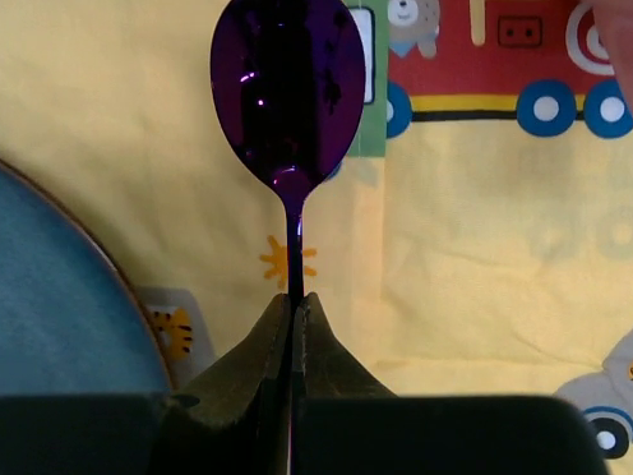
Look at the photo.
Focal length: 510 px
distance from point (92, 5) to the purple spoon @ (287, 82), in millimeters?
82
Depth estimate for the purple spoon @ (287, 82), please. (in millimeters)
122
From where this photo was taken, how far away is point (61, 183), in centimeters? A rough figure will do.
17
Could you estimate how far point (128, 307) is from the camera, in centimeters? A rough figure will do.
16
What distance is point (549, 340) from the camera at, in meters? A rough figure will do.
0.18
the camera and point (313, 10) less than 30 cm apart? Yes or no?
Yes
